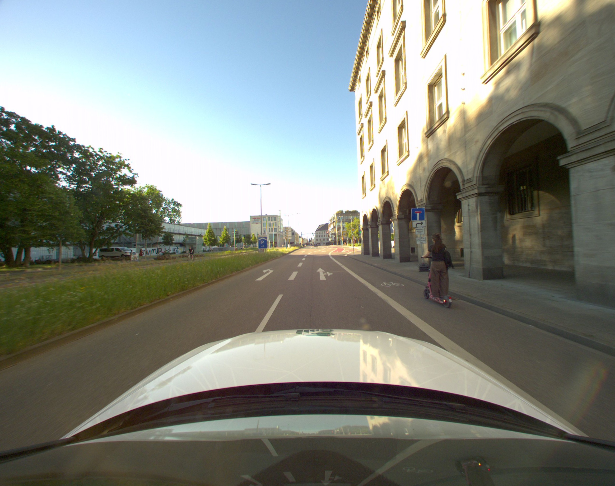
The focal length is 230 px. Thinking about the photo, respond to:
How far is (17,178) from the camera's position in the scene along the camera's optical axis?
2166cm

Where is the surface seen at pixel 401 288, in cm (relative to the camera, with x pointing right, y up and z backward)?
(299, -153, -764)

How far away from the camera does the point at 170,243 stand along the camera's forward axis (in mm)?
60701

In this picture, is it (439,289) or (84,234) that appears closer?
(439,289)

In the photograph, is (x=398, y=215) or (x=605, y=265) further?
(x=398, y=215)

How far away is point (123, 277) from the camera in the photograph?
629 cm

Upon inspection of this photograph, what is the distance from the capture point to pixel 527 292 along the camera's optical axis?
571cm

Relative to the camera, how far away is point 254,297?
669 centimetres

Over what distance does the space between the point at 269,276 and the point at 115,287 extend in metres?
6.14

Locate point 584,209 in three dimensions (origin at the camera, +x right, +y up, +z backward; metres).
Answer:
(5.69, 0.66, -4.79)

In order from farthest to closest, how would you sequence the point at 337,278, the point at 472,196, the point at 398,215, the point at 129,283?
the point at 398,215 → the point at 337,278 → the point at 472,196 → the point at 129,283

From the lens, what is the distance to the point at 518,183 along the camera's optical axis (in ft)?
38.0

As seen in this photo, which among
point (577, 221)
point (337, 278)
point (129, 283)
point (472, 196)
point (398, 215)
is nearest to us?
point (577, 221)

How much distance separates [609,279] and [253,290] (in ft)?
27.7

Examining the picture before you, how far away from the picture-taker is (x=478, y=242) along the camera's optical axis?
25.9 feet

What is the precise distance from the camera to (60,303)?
13.5 feet

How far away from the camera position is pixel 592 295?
470 centimetres

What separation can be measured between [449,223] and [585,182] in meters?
11.2

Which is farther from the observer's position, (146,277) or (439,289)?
(146,277)

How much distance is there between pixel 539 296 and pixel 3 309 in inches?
407

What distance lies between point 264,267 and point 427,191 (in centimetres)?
1043

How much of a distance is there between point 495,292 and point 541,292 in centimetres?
91

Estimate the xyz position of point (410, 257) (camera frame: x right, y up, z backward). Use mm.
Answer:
(6255, -1015, -14576)
